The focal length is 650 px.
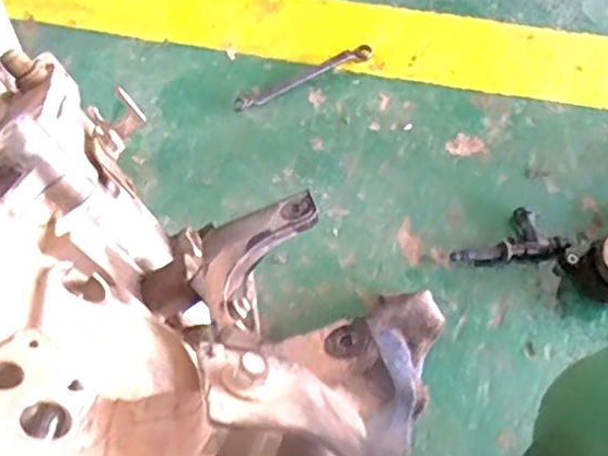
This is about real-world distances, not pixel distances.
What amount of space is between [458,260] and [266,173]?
228 mm

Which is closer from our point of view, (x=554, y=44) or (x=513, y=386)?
(x=513, y=386)

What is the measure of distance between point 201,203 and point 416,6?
16.25 inches

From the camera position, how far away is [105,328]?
10.28 inches

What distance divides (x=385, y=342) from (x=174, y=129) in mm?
343

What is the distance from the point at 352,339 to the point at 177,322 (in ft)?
0.510

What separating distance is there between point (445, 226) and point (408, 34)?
0.881 feet

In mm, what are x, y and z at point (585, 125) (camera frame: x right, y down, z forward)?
(334, -122, 771)

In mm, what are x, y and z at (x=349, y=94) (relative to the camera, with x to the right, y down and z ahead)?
(54, -160, 779)

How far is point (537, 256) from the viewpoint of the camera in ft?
2.227

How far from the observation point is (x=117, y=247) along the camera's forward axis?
392mm

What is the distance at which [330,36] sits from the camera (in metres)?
0.810

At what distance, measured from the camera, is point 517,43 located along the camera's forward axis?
2.719 feet

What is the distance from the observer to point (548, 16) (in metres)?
0.858

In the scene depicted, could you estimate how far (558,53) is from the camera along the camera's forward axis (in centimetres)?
80.8

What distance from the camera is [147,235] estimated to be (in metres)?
0.417

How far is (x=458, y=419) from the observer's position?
23.87 inches

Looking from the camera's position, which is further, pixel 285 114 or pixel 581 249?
pixel 285 114

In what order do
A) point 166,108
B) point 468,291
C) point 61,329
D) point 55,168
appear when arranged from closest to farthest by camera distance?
1. point 61,329
2. point 55,168
3. point 468,291
4. point 166,108

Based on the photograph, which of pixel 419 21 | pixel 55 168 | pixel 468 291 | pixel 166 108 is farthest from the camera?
pixel 419 21

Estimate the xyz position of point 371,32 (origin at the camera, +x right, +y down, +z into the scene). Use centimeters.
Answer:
(8.4, -24.4, 80.9)

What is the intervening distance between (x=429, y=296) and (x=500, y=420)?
0.131m

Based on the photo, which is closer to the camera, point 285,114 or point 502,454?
point 502,454
